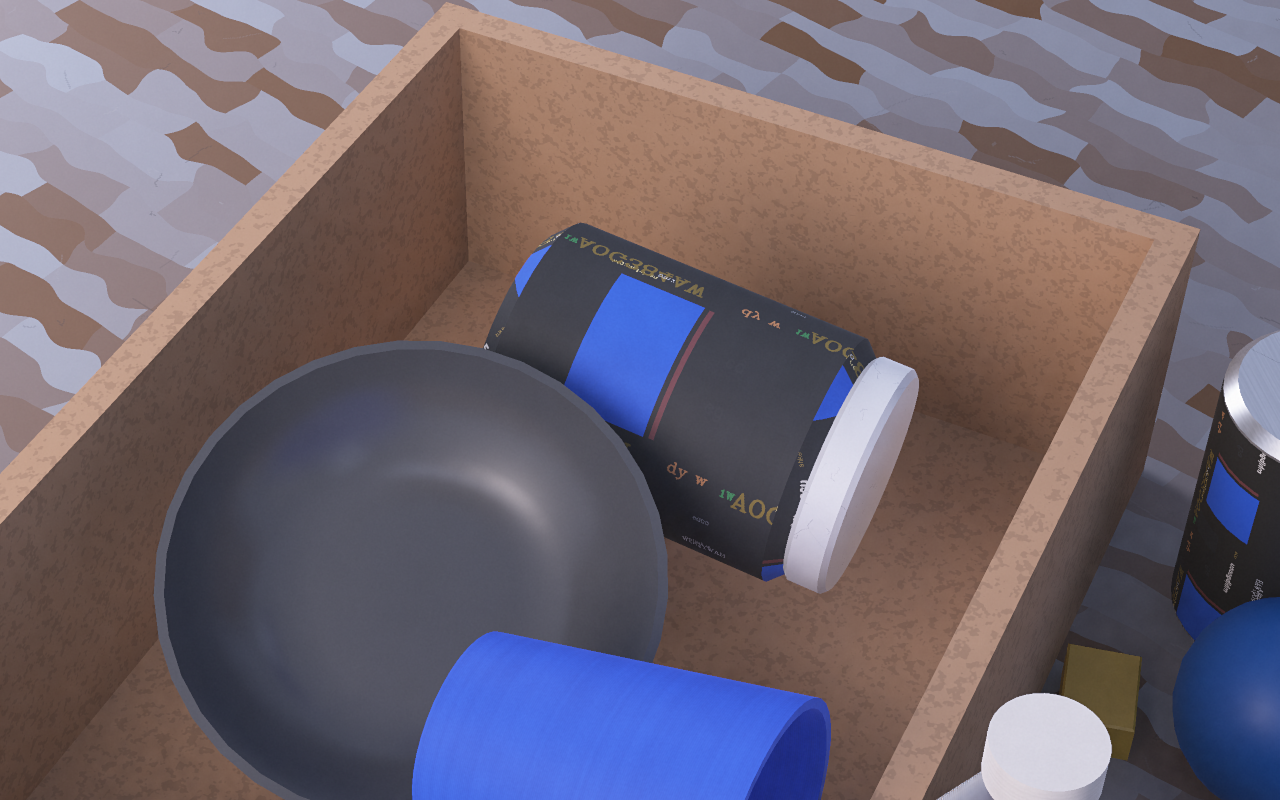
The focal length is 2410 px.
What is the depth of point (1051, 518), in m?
0.739
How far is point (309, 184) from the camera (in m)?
0.848
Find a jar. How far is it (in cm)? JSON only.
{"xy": [717, 400], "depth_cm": 75.5}
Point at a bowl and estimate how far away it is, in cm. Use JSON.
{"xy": [392, 555], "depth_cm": 75.7}
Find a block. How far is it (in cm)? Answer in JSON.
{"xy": [1105, 690], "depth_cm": 82.3}
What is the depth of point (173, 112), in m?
1.072
